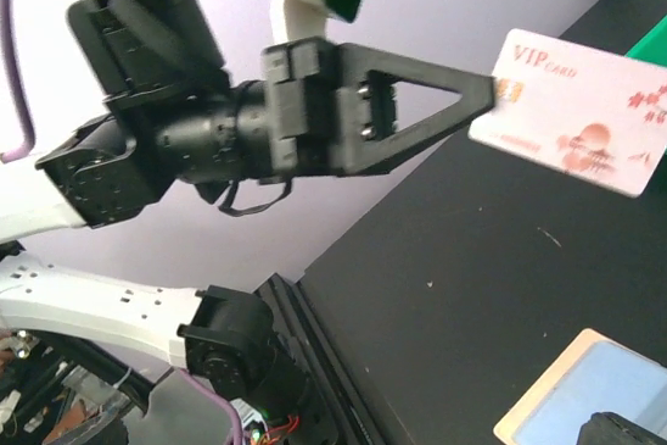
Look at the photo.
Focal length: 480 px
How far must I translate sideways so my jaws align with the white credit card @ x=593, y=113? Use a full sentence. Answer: Measured sideways from the fingers, the position of the white credit card @ x=593, y=113 is 0.11 metres to the right.
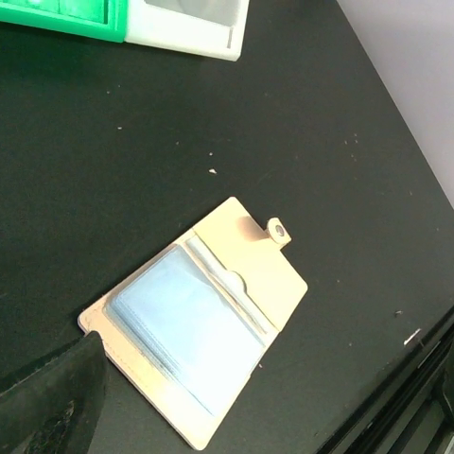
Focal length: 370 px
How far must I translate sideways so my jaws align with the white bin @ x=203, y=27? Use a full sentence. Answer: Measured sideways from the fingers, the position of the white bin @ x=203, y=27 is 0.07 metres to the left.
